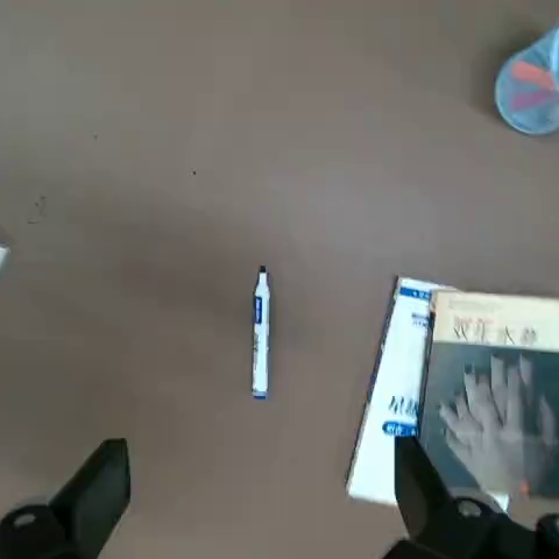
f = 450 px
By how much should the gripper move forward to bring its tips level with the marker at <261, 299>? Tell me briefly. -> Approximately 301 millimeters.
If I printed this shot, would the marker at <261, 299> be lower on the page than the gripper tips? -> No.
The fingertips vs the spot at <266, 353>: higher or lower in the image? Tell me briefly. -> The fingertips are lower in the image.
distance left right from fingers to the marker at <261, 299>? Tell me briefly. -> Something like 22 millimeters left.
